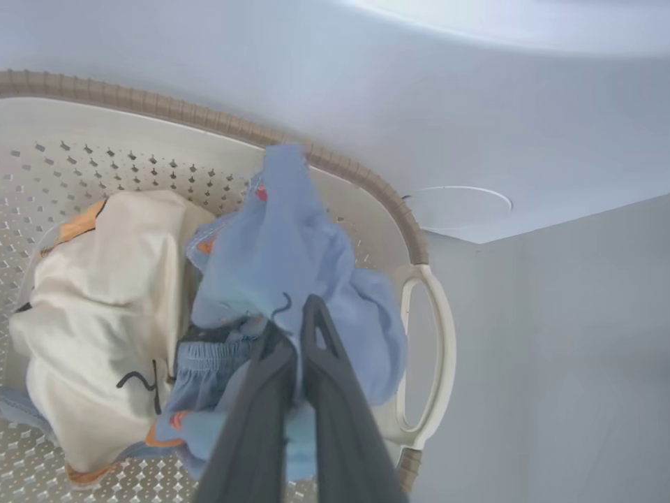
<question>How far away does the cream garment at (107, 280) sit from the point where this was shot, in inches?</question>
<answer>7.7 inches</answer>
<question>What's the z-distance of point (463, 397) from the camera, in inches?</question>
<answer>16.1 inches</answer>
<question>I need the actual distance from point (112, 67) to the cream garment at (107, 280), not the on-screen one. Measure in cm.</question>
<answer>11.8 centimetres</answer>
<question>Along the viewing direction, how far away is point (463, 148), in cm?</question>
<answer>23.0 centimetres</answer>
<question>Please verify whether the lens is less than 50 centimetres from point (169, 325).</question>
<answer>Yes</answer>
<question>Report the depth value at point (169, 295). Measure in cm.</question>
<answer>20.5 centimetres</answer>
